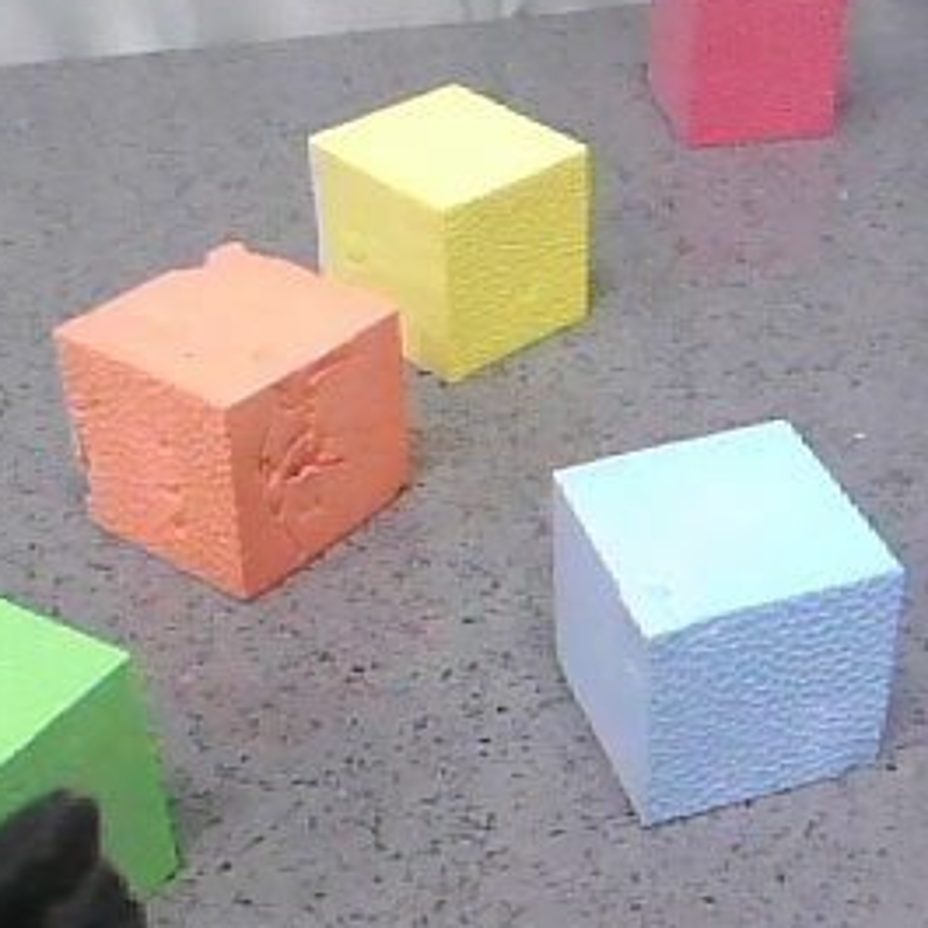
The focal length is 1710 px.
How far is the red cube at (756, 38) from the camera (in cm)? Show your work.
Actual size ≈ 7.3 cm
Opposite edges: (653, 38), (842, 38)
Size in pixels = 842 - 653 = 189 px
Distance = focal length · actual size / size in pixels = 1710 · 7.3 / 189 = 66.0 cm
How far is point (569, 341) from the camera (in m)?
0.546
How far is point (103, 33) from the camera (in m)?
0.711
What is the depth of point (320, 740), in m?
0.403
